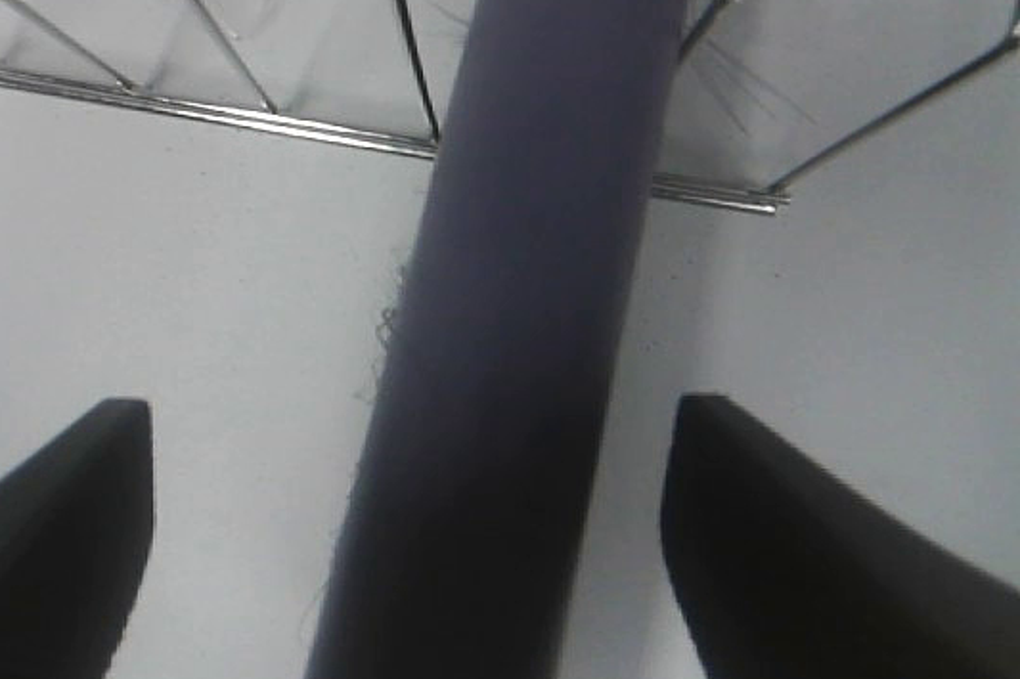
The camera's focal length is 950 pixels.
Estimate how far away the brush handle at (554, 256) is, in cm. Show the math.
Physical span ~ 2.9 cm
Endpoints: (419, 230), (631, 272)
Span in the image = sqrt((631 - 419)**2 + (272 - 230)**2) = 216 px
Distance = focal length * physical span / span in the image = 950 * 2.9 / 216 = 12.8 cm
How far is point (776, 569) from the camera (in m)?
0.092
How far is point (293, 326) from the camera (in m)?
0.226
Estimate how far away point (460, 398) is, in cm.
11.9
